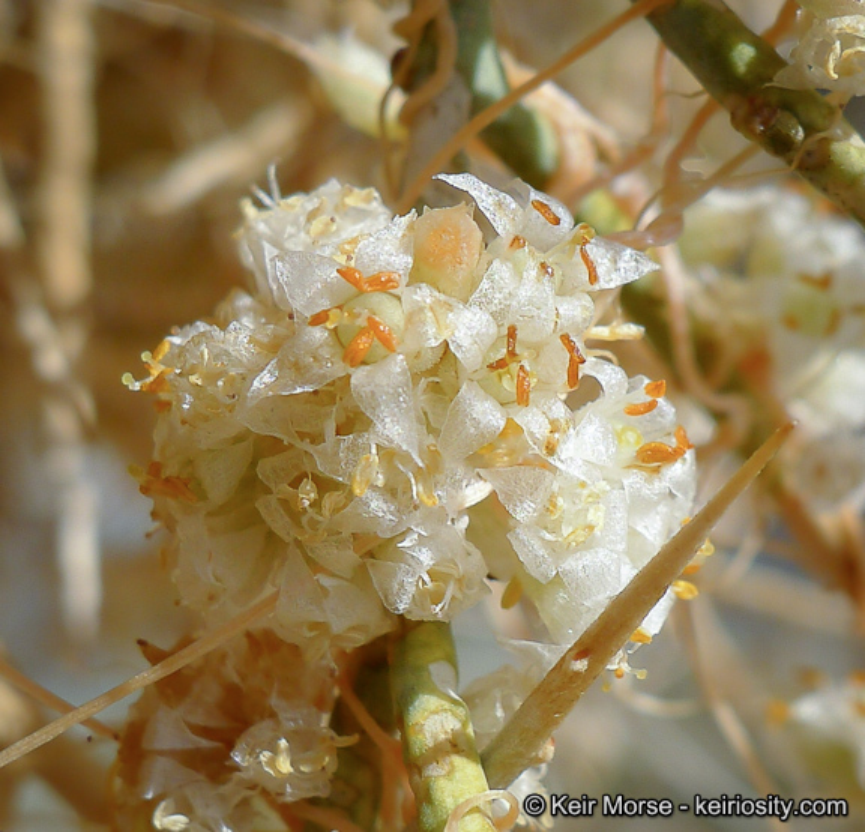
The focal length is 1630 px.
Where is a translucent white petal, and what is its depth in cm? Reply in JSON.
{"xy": [389, 403], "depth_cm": 4.2}
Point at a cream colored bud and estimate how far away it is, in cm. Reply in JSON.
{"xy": [448, 251], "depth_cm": 4.3}
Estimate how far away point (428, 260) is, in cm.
4.3
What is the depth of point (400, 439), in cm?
4.2
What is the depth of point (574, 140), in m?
0.063
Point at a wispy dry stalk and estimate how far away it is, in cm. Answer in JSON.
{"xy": [611, 633], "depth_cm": 4.1}
